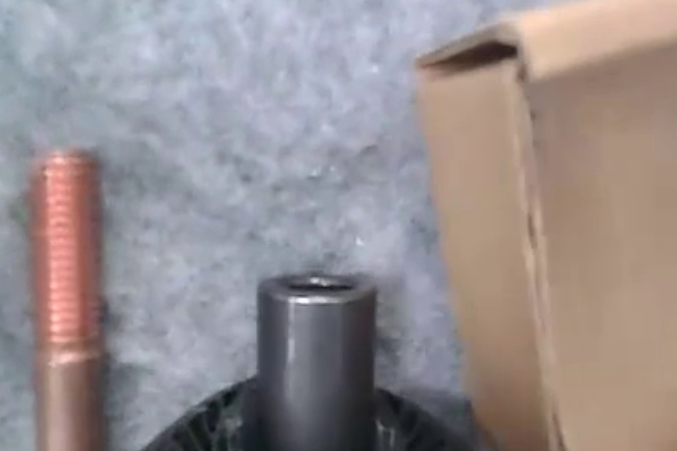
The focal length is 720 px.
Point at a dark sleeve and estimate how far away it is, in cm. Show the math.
Location: (313, 389)
Endpoints: (245, 399), (375, 391)
Size in pixels = √((375 − 245)² + (399 − 391)²) = 130 px
Real size ≈ 2.2 cm
Depth = focal length × real size / size in pixels = 720 × 2.2 / 130 = 12.2 cm
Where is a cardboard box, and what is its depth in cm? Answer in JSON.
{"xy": [604, 230], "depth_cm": 15.0}
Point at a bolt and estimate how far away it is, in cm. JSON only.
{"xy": [67, 343], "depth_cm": 13.1}
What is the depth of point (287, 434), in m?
0.115
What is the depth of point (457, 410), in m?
0.158
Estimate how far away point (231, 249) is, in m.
0.142
